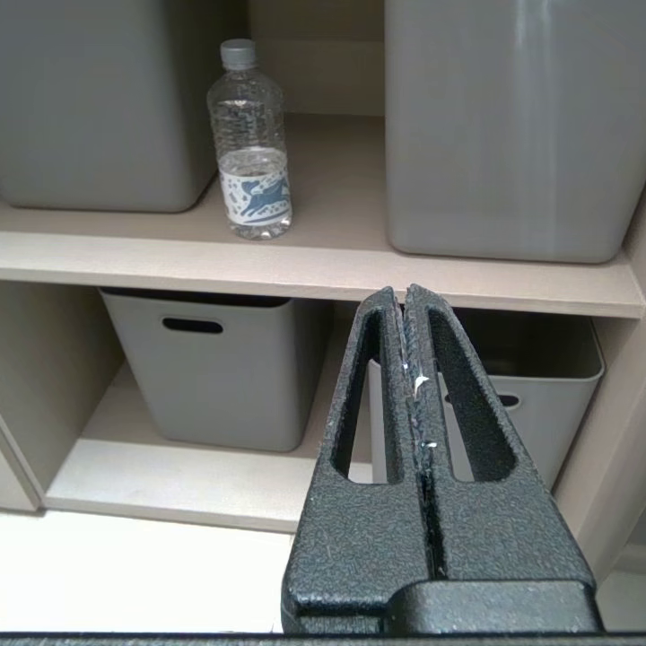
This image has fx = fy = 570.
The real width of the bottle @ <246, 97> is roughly 6.7 cm.
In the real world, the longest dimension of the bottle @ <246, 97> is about 19.2 cm.
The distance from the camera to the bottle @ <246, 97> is 51.9 cm.
